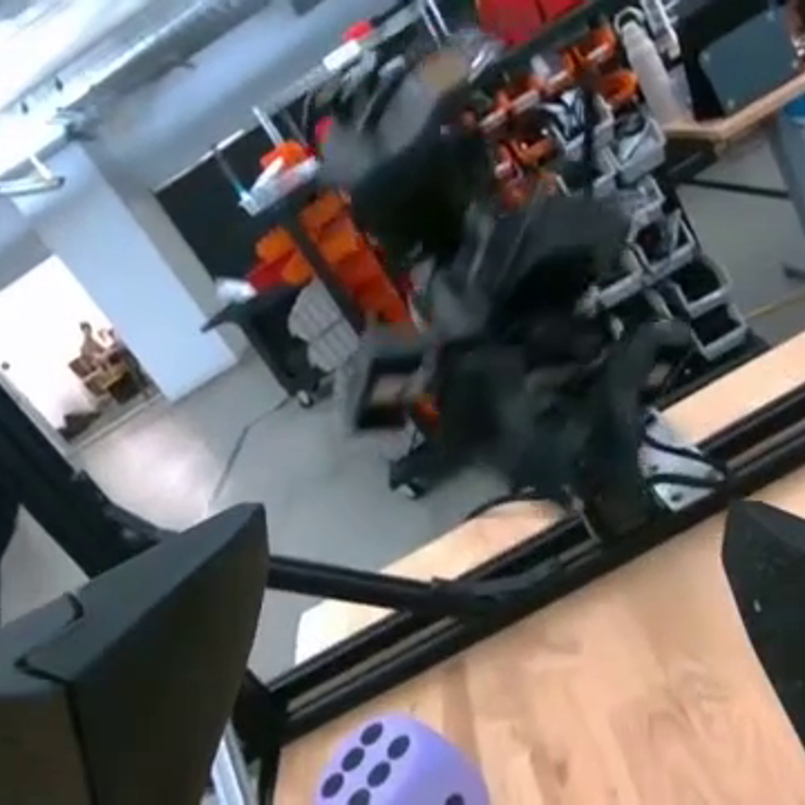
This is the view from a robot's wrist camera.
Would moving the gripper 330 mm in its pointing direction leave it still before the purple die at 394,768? No
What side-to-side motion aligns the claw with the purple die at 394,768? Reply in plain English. Centering the tool tip on the purple die at 394,768 calls for a sideways translation of 2.9 cm left.
